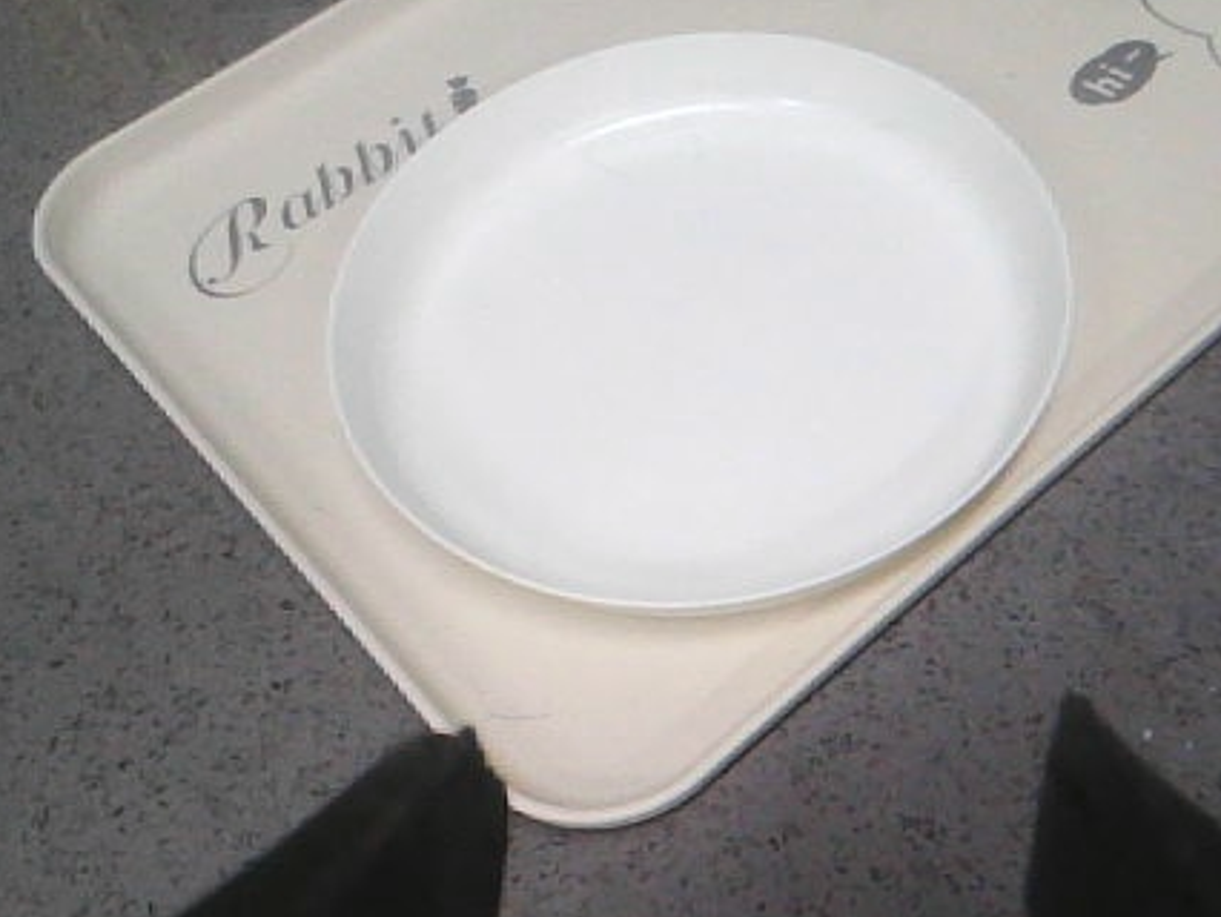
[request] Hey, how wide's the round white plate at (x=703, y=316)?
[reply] approximately 7.2 in
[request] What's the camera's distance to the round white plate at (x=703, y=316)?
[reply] approximately 14.4 in
